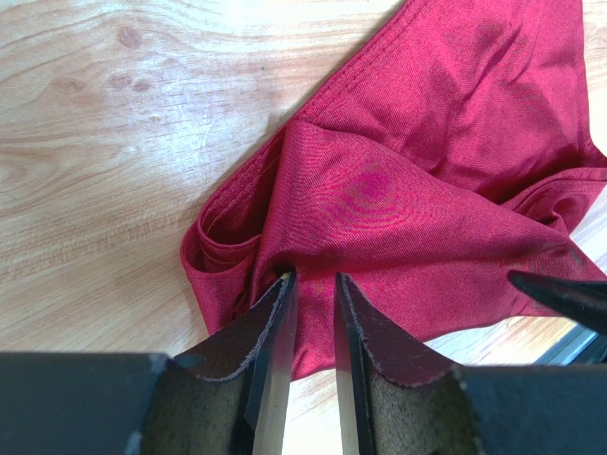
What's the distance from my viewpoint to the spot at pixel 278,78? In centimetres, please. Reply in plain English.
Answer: The camera sees the spot at pixel 278,78 at a depth of 12.7 centimetres.
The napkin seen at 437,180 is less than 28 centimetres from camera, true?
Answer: Yep
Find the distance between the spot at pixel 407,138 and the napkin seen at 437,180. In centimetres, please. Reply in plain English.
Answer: Straight-line distance, the spot at pixel 407,138 to the napkin seen at 437,180: 2.3 centimetres.
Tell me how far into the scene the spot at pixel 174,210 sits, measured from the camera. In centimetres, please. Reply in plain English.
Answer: In this image, the depth of the spot at pixel 174,210 is roughly 12.2 centimetres.
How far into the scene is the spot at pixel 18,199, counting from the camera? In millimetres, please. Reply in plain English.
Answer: In camera coordinates, the spot at pixel 18,199 has a depth of 100 millimetres.
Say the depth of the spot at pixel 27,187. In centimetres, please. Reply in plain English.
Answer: The spot at pixel 27,187 sits 10.0 centimetres from the camera.
